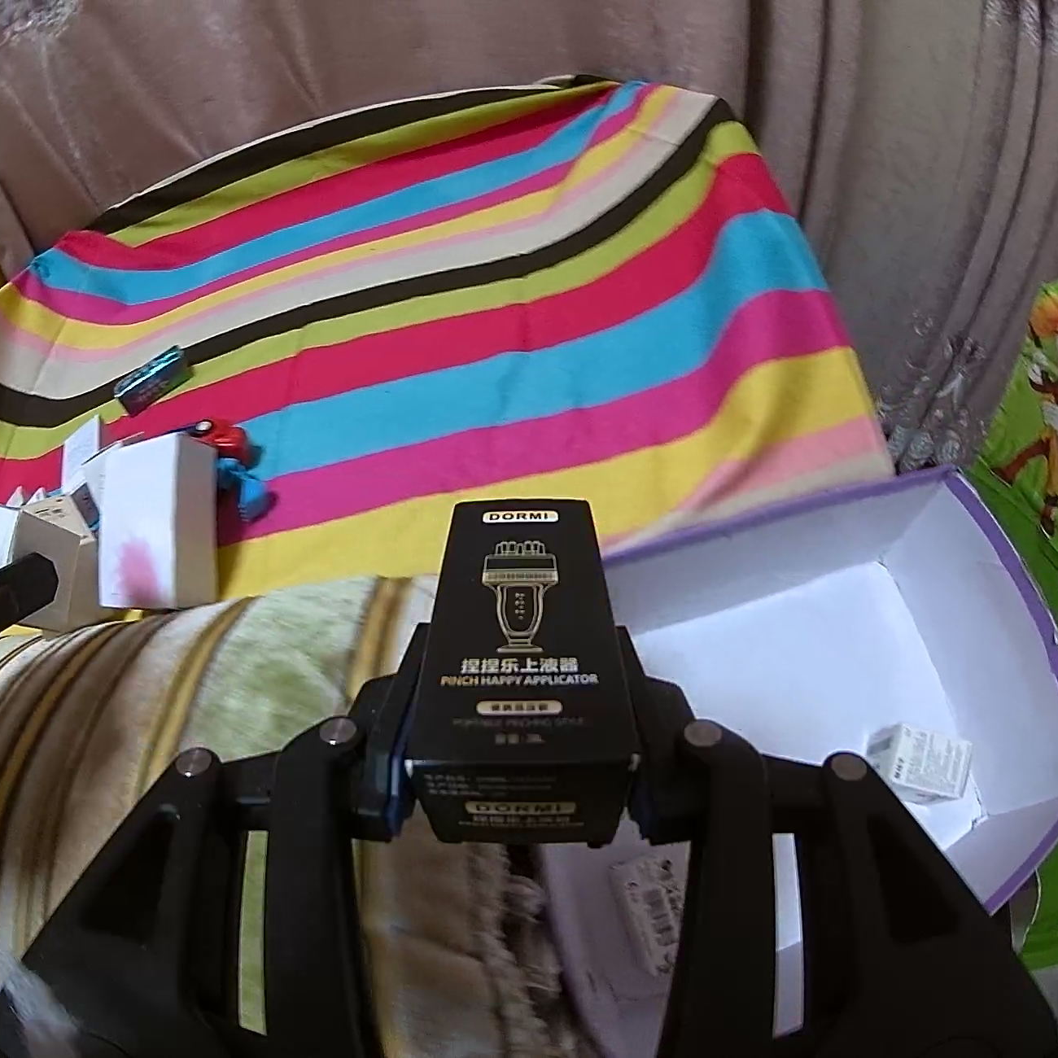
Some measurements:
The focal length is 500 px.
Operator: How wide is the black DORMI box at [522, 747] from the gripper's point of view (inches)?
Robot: 1.4 in
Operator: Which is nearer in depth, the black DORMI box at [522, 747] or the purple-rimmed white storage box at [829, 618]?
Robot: the black DORMI box
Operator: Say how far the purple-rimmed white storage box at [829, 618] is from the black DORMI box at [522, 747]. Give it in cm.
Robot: 32.1 cm
